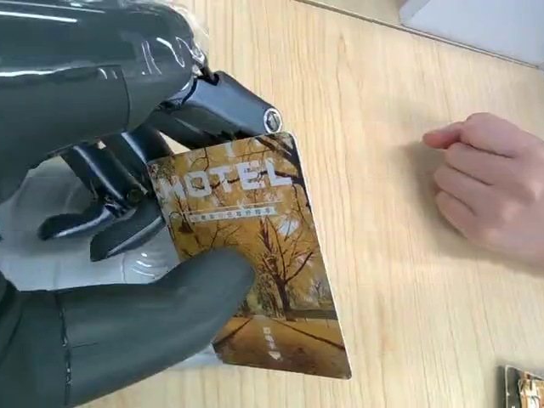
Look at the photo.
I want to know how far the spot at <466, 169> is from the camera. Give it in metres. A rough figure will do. 0.20
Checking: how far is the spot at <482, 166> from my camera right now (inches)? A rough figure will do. 8
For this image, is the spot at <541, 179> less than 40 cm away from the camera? yes
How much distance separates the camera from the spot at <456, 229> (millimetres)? 231
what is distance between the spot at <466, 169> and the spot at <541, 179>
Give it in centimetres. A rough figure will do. 3
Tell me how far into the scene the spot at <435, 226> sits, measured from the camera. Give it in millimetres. 226
